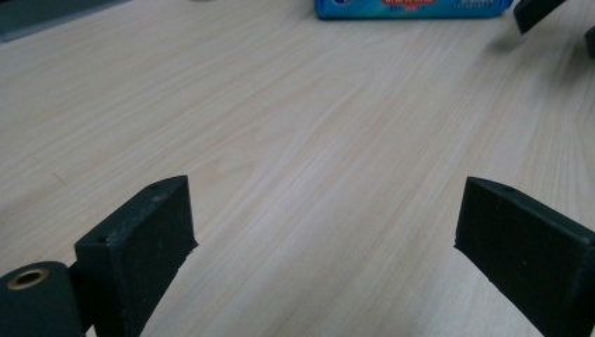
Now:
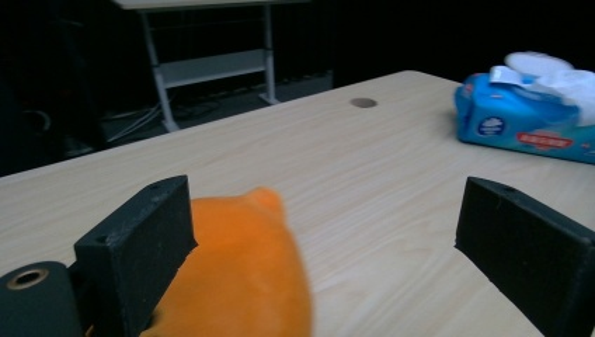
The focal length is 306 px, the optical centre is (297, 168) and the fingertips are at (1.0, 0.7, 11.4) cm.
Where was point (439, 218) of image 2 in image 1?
[276, 118]
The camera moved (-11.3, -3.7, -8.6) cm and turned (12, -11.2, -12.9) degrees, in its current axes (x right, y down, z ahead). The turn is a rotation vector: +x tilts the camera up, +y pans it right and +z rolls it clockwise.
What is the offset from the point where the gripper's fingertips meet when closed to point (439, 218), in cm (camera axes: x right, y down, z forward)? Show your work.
Match in image 1: (276, 118)
Lens distortion: small
With the camera's turn undone = (276, 118) rotated by (-12, 11.2, 12.9) degrees = (340, 185)
Parallax in x = 340 - 439 = -99 px
Pixels from centre = 340 - 297 = 43 px
Depth = (focal length × move right - pixels from centre × move ahead) / parallax = (306 × (-11.3) - 43 × (-8.6)) / (-99) = (-3457.8 - (-369.8)) / (-99) = -3088 / (-99) = 31.2 cm
Right of the camera = (x - centre x) × depth / focal length = (439 - 297) × 31.2 / 306 = 14.5 cm
Down from the camera = (y - centre y) × depth / focal length = (218 - 168) × 31.2 / 306 = 5.1 cm
From the fingertips = (right, down, depth) - fingertips = (14.5, 5.1, 31.2) - (1.0, 0.7, 11.4) = (13.5, 4.4, 19.8) cm
Between the fingers? no
